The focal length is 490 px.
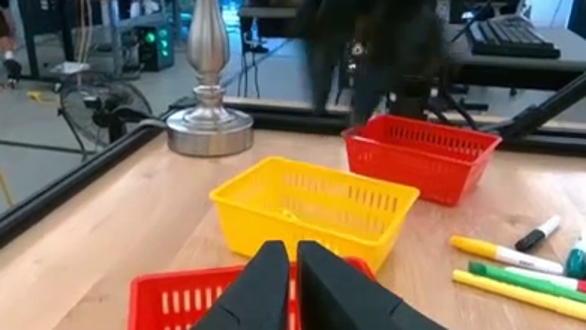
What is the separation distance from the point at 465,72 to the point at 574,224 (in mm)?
621

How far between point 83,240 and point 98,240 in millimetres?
15

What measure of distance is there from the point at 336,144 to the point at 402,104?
0.113 meters

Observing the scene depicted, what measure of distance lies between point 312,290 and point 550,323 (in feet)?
1.180

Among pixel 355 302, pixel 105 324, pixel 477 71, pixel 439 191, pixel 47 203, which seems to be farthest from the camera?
pixel 477 71

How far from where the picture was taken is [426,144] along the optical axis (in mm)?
644

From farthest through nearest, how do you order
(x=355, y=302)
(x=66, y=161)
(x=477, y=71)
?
(x=66, y=161) > (x=477, y=71) > (x=355, y=302)

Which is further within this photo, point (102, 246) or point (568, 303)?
point (102, 246)

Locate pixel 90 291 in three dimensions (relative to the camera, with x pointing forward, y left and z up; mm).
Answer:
(381, 166, -104)

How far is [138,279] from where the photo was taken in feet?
0.988

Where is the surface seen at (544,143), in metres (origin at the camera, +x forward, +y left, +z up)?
(0.732, -0.355, 0.030)

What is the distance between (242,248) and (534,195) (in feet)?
1.186

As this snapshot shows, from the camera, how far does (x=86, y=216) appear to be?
49.8cm

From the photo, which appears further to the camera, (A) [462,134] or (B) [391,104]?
(B) [391,104]

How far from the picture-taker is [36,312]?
35.4 cm

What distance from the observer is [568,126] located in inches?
31.20

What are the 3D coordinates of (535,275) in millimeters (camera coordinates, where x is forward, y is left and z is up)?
(418, -197, -91)

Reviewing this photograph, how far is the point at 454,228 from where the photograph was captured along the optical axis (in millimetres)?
509

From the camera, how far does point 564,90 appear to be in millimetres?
709

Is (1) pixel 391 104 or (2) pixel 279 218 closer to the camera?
(2) pixel 279 218

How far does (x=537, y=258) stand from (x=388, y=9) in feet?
0.839

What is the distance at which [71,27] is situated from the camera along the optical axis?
4.102 meters

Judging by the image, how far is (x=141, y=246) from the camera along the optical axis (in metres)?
0.449
